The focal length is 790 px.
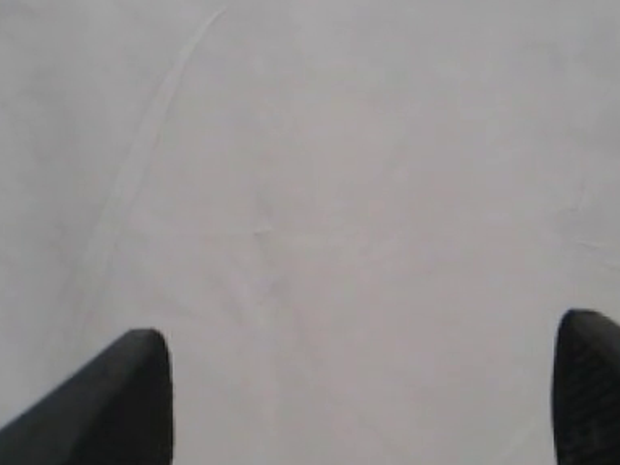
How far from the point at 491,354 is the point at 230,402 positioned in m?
0.241

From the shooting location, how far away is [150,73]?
76.5cm

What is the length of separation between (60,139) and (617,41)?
0.531m

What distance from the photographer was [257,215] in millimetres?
746

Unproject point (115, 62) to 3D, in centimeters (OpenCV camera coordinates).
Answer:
(-18.9, -16.5, 77.1)

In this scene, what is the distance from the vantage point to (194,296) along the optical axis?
0.756 m

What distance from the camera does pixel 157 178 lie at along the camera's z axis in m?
0.764

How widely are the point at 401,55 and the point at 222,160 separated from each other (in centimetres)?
19.5

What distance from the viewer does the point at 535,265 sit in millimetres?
703

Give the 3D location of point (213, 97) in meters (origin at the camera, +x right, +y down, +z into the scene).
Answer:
(-0.092, -0.129, 0.755)

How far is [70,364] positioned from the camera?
30.88 inches

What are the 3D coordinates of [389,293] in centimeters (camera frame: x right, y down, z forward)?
(7.2, 5.5, 72.2)

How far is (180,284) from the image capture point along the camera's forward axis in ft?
2.491

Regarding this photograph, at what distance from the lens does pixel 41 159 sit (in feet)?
2.572

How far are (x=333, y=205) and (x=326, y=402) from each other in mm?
178

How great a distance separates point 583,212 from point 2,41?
0.578m

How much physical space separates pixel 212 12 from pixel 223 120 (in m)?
0.106

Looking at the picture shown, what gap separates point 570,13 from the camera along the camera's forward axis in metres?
0.710
